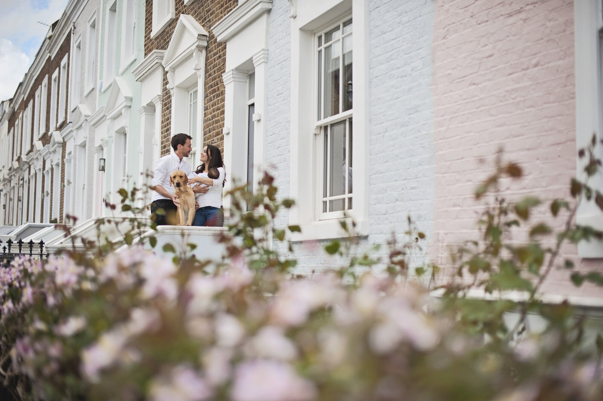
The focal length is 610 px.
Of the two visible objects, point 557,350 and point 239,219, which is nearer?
point 557,350

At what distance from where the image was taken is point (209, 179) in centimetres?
772

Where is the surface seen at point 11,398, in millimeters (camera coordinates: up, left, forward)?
(-1166, 1701, 3572)

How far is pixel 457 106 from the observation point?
495cm

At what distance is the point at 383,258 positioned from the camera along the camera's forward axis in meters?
5.53

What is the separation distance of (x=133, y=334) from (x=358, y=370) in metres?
0.53

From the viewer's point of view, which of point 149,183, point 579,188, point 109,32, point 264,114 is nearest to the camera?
point 579,188

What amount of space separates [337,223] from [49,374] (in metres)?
4.59

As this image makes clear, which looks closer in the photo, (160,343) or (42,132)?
(160,343)

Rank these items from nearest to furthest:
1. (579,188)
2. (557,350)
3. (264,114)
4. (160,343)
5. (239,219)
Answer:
(160,343) → (557,350) → (579,188) → (239,219) → (264,114)

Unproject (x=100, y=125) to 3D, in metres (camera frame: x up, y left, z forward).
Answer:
(2.02, 5.42, 16.38)

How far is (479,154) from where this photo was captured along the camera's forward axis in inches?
187

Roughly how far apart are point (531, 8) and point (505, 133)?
2.99 feet

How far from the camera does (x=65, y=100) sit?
838 inches

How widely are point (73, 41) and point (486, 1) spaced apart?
18.4m

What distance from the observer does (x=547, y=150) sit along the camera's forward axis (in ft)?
13.8

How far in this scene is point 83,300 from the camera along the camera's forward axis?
77.9 inches

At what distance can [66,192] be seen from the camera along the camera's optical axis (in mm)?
19812

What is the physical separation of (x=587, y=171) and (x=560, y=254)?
1.58 meters

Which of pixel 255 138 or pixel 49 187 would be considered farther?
pixel 49 187

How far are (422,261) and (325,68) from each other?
2877 millimetres

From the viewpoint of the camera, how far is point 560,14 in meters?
4.16

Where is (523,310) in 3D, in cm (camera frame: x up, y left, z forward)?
(-38, -77, 210)
